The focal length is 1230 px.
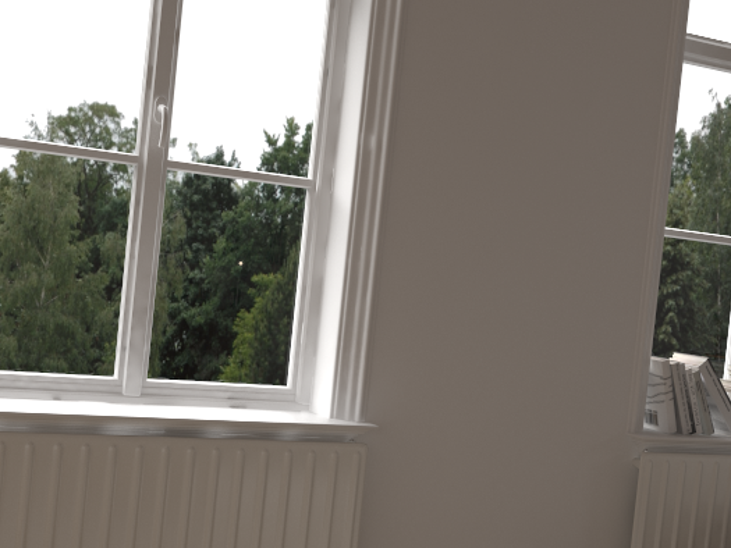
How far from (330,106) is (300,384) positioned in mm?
808

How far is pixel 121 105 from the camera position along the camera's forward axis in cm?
334

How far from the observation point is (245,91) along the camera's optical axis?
11.5 feet

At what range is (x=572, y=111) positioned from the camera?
3.73 meters

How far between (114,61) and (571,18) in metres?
1.36

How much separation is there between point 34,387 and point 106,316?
27 cm

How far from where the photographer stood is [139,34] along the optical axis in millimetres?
3356

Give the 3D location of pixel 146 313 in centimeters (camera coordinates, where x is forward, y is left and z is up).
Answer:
(336, 59, -11)

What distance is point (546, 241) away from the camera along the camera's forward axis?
3.71 metres

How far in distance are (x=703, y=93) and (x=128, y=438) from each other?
7.59ft

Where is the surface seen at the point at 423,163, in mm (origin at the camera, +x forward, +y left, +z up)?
(3515, -166, 314)

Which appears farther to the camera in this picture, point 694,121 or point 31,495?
point 694,121

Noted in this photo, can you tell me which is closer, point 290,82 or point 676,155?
point 290,82

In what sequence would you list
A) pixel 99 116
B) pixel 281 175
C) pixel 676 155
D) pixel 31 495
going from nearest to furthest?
pixel 31 495, pixel 99 116, pixel 281 175, pixel 676 155

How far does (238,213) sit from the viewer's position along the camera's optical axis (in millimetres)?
3499

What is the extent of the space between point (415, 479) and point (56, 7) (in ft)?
5.34

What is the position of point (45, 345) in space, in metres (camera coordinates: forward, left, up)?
(3.28, 0.85, -0.19)

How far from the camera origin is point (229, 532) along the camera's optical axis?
10.6 ft

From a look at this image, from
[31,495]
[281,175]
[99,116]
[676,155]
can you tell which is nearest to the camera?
[31,495]

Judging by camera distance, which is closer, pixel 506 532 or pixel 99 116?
pixel 99 116

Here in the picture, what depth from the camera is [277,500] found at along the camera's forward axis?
328cm

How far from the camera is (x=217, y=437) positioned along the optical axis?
3.25 m

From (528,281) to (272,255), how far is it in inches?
30.4
